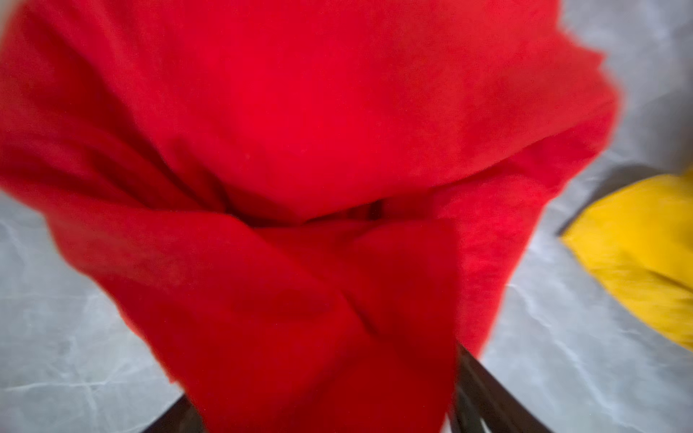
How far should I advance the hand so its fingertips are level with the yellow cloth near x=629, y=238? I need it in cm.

About 7.2 cm.

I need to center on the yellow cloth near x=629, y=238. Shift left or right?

Right.

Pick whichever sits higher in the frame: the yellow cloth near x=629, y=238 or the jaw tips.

The yellow cloth near x=629, y=238.

